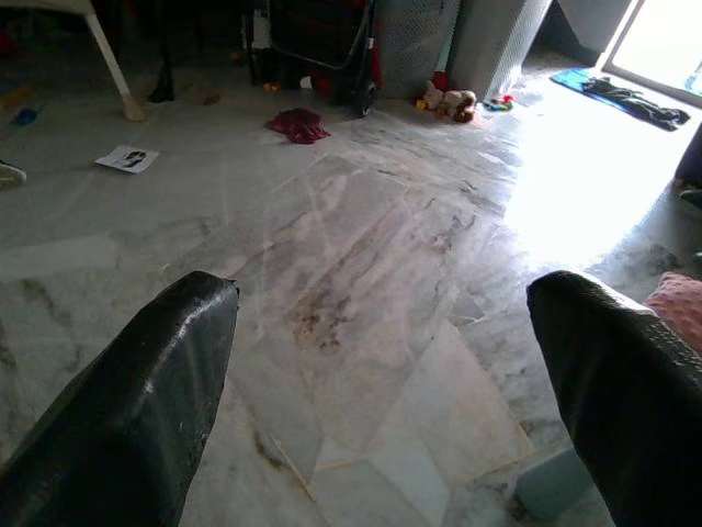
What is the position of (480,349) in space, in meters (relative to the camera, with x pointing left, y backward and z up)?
(-0.302, -1.054, -0.210)

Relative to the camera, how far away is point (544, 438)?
0.917 metres

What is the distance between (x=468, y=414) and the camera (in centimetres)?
92.8

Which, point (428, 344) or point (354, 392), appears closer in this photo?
point (354, 392)

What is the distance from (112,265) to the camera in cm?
105.8

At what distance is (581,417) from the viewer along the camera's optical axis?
0.082m

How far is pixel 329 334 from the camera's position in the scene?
3.332ft

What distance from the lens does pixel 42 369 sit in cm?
85.5

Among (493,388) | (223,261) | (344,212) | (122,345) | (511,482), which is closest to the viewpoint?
(122,345)

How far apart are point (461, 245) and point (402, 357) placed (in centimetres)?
46.0

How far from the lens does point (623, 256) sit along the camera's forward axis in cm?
140.8

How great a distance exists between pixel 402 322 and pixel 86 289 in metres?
0.725

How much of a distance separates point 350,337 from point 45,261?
0.729m

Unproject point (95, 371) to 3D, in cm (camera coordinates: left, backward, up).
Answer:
(3.7, -6.3, -1.6)

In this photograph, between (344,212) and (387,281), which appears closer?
(387,281)

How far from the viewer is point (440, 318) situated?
110.1 centimetres

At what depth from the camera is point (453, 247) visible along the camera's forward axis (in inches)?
51.52

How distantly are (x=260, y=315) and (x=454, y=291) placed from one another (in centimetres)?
50.6

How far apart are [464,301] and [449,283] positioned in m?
0.066

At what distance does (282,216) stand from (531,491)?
892 millimetres

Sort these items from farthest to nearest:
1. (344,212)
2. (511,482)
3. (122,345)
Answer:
(344,212)
(511,482)
(122,345)

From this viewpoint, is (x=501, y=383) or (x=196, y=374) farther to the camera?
(x=501, y=383)

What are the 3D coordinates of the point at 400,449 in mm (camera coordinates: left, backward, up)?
(-92, -857, -362)
